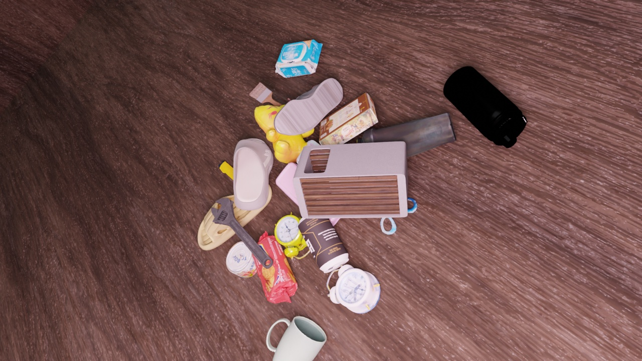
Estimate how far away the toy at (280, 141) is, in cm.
124.8
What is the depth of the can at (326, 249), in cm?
103.2
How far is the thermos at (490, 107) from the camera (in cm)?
97.5
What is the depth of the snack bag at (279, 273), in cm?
108.5
